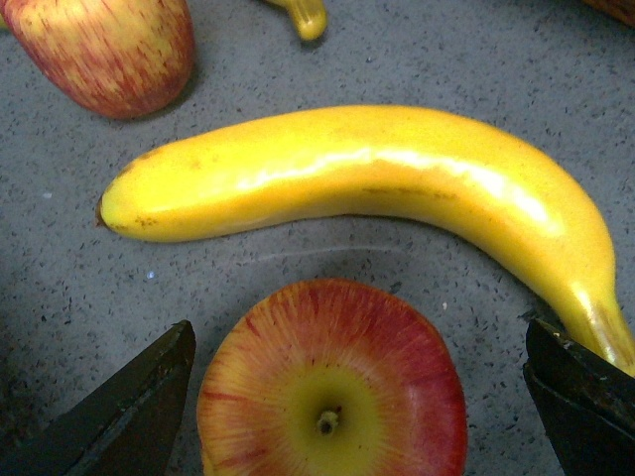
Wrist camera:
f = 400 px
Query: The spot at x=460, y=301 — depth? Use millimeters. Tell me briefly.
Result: In camera coordinates, the spot at x=460, y=301 has a depth of 152mm.
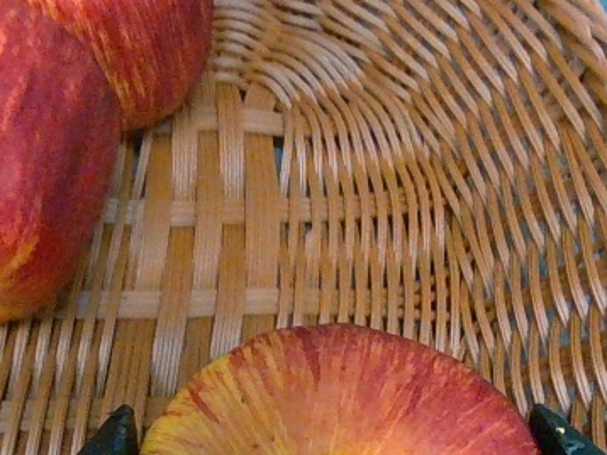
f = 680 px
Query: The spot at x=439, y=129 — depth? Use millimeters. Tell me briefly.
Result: In camera coordinates, the spot at x=439, y=129 has a depth of 233mm.
